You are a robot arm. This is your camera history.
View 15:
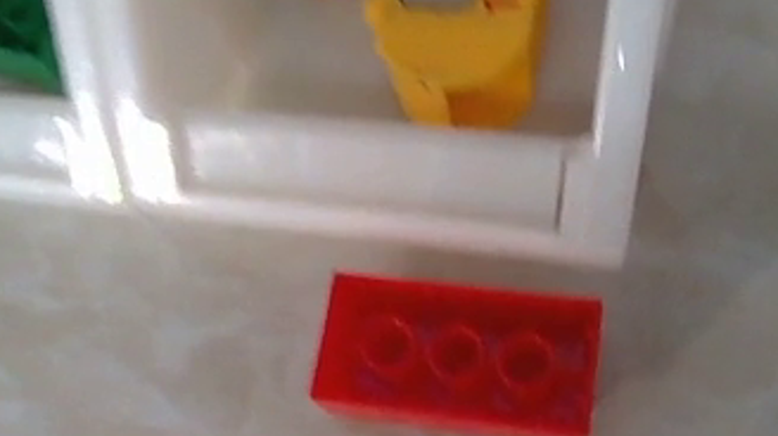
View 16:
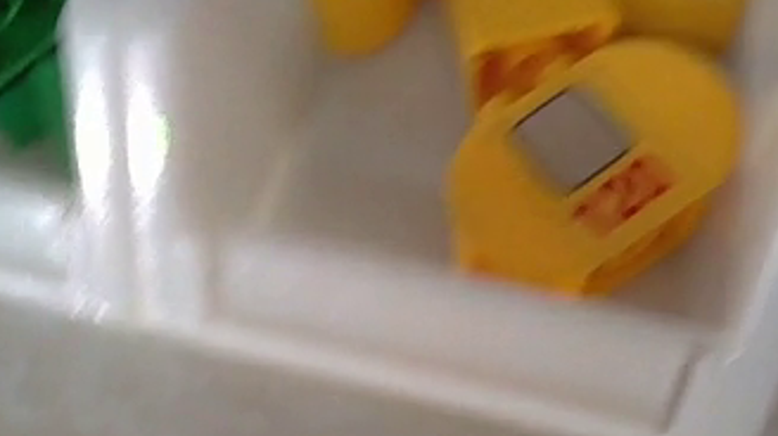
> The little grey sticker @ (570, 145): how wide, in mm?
Somewhere near 17 mm.
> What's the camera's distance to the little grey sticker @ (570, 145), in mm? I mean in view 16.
It's 187 mm away.
